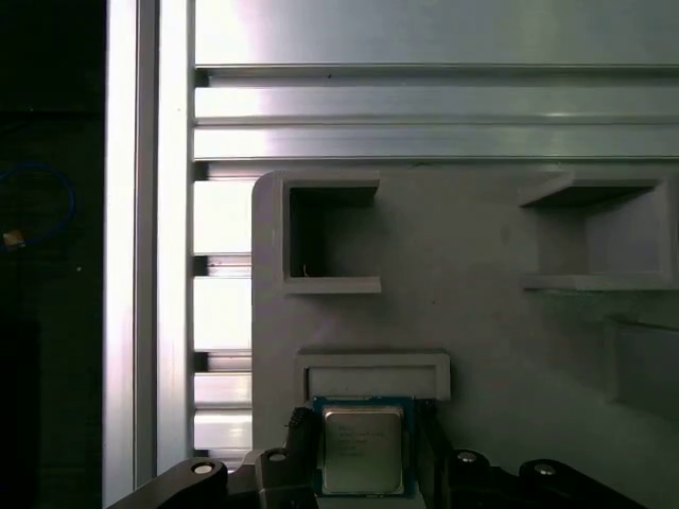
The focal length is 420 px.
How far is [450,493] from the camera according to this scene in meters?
0.099

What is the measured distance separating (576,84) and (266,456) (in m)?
0.190

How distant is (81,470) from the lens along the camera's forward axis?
1.004 m

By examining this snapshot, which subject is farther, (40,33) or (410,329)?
(40,33)

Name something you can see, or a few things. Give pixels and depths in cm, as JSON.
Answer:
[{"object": "ribbed aluminium table", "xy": [424, 118], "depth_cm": 17.9}]

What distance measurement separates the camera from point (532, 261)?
0.553ft

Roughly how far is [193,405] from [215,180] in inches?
3.75

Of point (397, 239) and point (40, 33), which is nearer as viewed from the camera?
point (397, 239)

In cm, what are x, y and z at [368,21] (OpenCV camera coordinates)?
(1.3, -10.3, 18.0)

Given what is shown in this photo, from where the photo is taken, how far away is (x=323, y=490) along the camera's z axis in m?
0.147

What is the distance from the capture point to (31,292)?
1022mm

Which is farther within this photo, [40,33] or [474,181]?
[40,33]

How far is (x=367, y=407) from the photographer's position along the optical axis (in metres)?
0.149

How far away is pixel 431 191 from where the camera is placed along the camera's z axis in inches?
6.71

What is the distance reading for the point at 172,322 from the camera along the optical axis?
175 millimetres

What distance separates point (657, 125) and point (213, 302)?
0.204m

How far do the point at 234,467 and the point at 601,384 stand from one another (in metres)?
0.152

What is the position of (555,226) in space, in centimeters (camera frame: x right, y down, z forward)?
(8.8, -1.4, 16.9)
